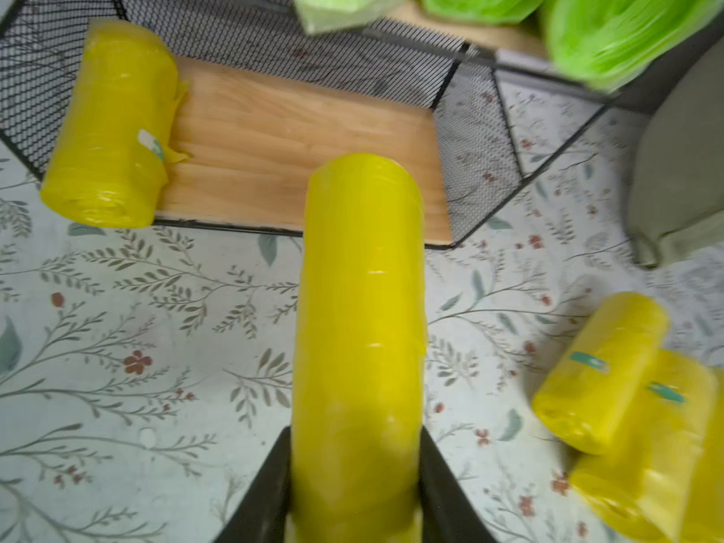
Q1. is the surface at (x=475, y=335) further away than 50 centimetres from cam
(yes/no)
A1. No

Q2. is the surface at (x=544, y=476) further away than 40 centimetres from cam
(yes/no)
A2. No

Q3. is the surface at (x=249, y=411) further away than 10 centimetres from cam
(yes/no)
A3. Yes

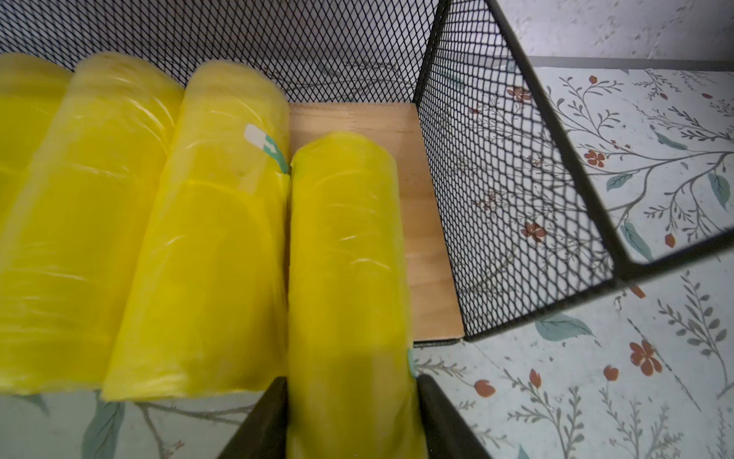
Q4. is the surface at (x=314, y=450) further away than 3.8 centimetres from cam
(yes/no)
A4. Yes

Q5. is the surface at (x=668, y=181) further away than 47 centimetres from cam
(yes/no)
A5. No

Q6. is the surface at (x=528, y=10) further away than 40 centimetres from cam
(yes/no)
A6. No

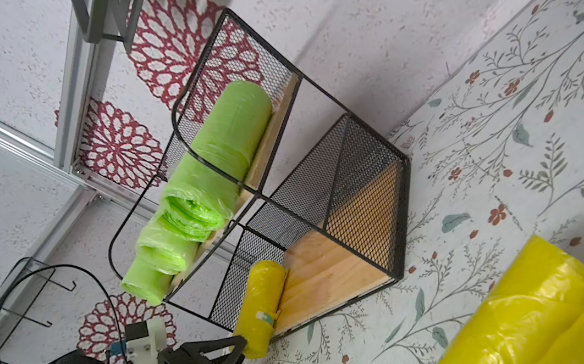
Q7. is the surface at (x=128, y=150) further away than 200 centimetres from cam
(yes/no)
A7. No

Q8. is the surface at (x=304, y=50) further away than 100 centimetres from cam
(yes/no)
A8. No

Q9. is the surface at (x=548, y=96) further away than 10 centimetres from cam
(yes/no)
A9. Yes

